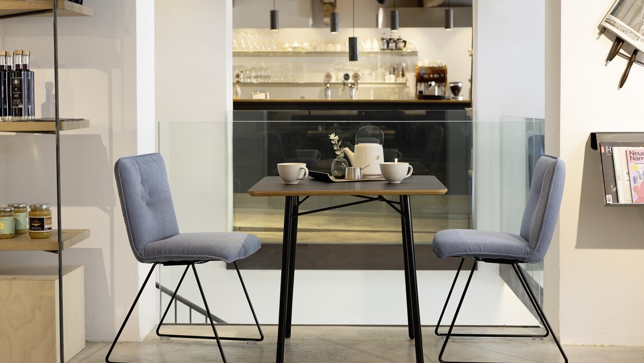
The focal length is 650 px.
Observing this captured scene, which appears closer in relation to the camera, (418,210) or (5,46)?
(5,46)

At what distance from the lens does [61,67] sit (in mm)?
3144

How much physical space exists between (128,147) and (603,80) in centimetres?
229

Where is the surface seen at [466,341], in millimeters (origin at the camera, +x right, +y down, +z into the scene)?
(707, 779, 3204)

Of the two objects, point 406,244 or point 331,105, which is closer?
point 406,244

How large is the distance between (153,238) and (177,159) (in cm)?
97

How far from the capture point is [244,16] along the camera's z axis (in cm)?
1108

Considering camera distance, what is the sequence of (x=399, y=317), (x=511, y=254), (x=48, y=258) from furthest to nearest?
1. (x=399, y=317)
2. (x=48, y=258)
3. (x=511, y=254)

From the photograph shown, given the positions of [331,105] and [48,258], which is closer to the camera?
[48,258]

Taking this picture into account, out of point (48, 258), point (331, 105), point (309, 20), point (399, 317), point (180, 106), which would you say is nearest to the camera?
point (48, 258)

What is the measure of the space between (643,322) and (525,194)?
1.04 metres

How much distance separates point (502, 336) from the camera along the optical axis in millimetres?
3252

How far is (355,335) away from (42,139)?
1.82 metres

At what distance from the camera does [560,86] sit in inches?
122

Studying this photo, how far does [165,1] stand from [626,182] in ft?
13.6

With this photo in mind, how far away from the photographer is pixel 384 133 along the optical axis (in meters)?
3.91

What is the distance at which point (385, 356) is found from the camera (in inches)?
117

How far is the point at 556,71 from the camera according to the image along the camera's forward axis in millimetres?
3139

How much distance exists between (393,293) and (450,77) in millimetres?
7440

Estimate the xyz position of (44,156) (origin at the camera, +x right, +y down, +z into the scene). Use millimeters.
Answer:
(-1355, -121, 3183)

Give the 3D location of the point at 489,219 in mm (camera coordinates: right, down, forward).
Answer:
(1035, 237, 4046)

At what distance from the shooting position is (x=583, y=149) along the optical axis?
3.12 meters

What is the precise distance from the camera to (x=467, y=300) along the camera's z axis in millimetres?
3946
